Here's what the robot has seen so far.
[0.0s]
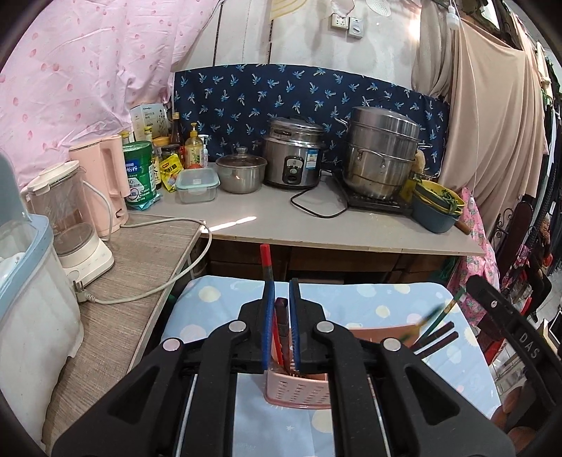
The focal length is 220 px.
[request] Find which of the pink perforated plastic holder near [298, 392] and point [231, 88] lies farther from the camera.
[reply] point [231, 88]
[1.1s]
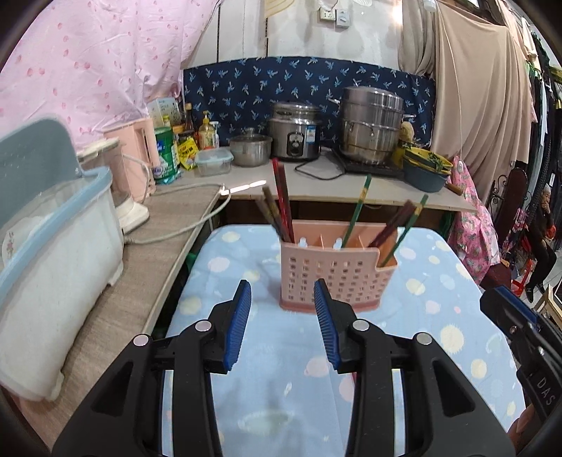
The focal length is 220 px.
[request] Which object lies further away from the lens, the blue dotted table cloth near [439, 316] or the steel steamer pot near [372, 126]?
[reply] the steel steamer pot
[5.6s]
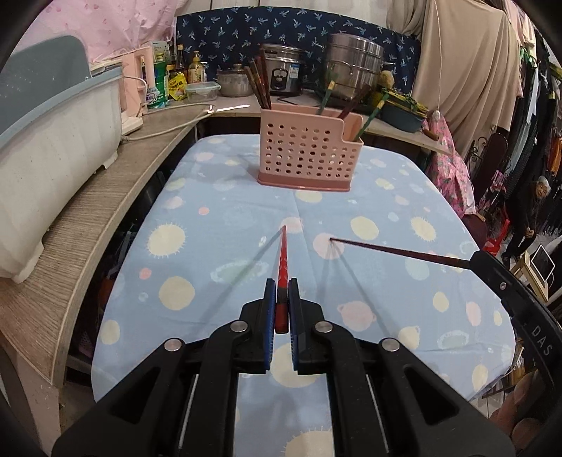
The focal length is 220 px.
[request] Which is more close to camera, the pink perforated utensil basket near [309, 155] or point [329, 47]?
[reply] the pink perforated utensil basket near [309, 155]
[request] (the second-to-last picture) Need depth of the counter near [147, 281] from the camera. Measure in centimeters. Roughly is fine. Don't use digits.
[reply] thirty-one centimetres
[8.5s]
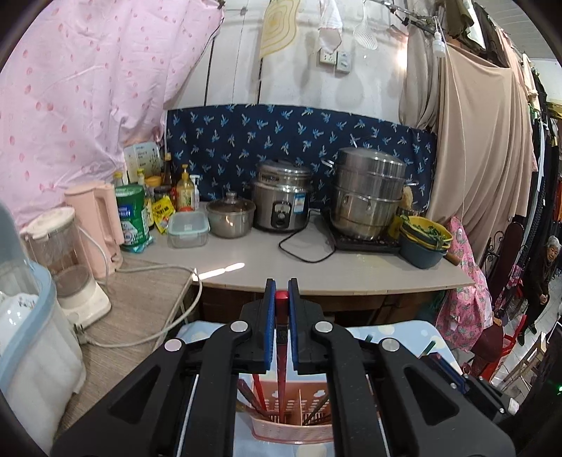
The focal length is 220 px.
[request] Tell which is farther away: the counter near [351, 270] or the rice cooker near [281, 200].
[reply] the rice cooker
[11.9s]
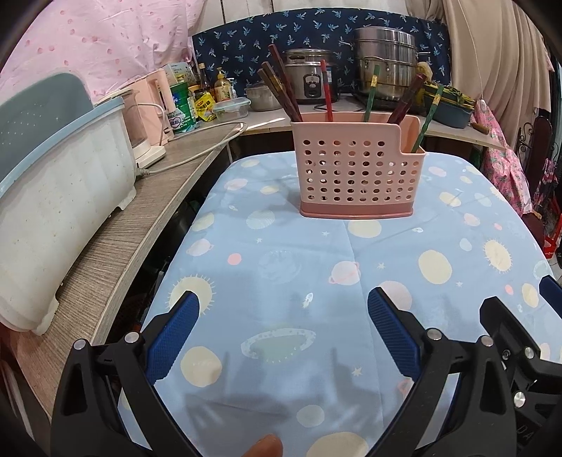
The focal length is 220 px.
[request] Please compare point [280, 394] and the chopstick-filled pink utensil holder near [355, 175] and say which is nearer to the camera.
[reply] point [280, 394]
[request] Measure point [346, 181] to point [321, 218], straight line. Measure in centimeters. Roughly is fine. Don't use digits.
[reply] seven centimetres
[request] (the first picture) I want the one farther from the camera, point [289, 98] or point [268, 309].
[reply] point [289, 98]
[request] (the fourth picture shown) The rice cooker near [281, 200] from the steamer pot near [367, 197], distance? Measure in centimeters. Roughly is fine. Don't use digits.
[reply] thirty-one centimetres
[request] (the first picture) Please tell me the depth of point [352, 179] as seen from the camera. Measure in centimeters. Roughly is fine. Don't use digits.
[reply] seventy-six centimetres
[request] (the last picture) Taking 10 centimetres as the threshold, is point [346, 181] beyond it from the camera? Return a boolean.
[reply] true
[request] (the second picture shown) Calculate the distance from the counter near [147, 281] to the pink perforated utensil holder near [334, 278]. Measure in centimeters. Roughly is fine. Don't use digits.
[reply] thirty-one centimetres
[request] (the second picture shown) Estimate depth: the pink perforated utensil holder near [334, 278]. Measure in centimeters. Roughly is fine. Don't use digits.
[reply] thirty centimetres
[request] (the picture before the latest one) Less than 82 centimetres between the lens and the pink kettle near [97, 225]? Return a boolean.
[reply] true
